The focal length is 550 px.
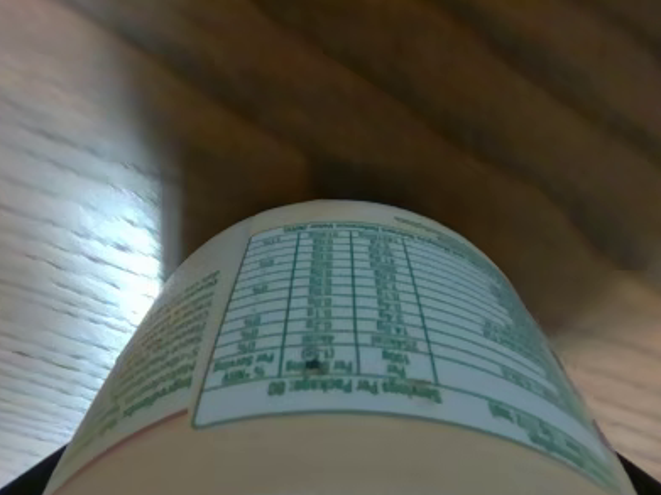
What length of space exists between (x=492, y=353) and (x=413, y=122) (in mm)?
39

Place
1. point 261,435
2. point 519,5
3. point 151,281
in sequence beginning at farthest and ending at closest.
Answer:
point 151,281, point 519,5, point 261,435

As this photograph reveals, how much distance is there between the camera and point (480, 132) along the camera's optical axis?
87 mm

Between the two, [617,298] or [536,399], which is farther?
[617,298]

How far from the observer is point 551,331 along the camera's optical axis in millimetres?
107

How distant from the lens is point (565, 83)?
0.08 metres

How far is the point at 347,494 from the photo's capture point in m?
0.05

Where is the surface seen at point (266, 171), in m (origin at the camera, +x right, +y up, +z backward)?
(-0.011, 0.013, -0.091)

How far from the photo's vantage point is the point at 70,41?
80 millimetres

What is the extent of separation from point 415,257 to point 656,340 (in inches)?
2.49

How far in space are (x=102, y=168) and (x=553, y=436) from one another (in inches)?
3.02

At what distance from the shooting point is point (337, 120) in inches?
3.39

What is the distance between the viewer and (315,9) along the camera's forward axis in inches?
3.07

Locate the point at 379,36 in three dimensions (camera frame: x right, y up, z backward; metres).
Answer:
(0.007, 0.031, -0.080)

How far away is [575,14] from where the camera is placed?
0.255 ft

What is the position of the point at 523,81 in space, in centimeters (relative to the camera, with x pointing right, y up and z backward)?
(2.9, 2.5, -8.3)

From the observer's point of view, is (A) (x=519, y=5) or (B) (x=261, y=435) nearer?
(B) (x=261, y=435)

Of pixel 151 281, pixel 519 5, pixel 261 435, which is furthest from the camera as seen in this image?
pixel 151 281

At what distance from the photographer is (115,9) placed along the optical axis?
0.08 m

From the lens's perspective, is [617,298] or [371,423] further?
[617,298]

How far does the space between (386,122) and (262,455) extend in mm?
55

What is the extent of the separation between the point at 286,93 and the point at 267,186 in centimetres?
1.6
